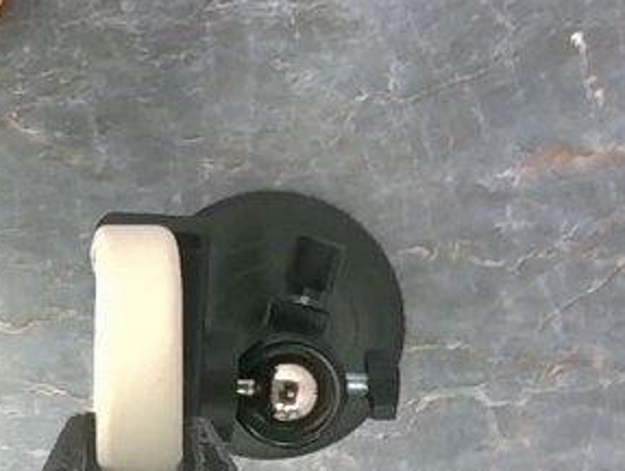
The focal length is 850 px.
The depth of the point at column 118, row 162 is 36 centimetres.
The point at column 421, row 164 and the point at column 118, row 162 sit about 13 centimetres from each other.
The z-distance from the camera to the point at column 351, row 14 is 37 centimetres.
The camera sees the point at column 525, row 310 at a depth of 38 centimetres.
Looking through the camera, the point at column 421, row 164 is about 38 centimetres away.
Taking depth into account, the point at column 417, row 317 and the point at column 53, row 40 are 20 centimetres apart.
